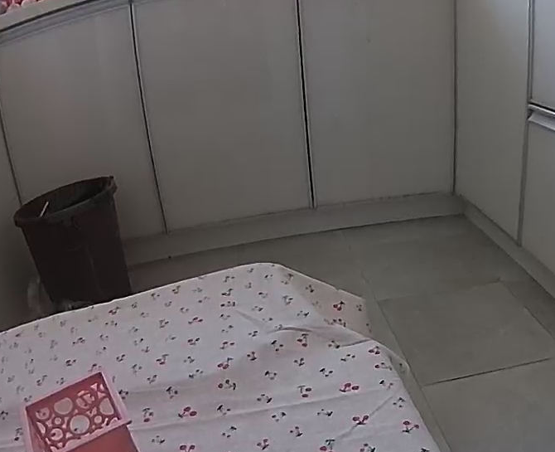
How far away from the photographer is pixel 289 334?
1.728 ft

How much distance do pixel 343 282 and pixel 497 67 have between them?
2.009 feet

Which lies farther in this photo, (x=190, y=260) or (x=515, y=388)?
(x=190, y=260)

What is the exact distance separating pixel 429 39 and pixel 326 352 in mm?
1018

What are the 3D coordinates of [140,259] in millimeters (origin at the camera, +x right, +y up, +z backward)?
(-387, -80, -1406)

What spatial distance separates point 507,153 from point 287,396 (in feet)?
2.779

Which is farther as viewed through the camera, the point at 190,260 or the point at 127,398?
the point at 190,260

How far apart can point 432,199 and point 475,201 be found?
0.164 m

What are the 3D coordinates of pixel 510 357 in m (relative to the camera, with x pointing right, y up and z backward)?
(0.416, -0.229, -0.826)

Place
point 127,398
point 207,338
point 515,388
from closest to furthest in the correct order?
point 127,398, point 207,338, point 515,388

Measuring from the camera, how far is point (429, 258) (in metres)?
1.229

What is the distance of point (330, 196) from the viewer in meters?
1.390

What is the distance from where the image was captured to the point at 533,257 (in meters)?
1.031

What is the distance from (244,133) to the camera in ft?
4.274

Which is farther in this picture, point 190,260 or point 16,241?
point 190,260

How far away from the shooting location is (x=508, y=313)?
37.50 inches

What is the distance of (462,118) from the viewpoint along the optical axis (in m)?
1.281

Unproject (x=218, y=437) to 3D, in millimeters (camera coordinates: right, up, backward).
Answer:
(-56, -176, -409)

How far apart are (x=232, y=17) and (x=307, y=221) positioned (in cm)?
59.1

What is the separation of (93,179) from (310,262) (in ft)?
1.977

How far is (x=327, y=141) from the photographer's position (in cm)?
132.9

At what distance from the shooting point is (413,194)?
140.4 centimetres

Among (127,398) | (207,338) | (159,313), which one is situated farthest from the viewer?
(159,313)
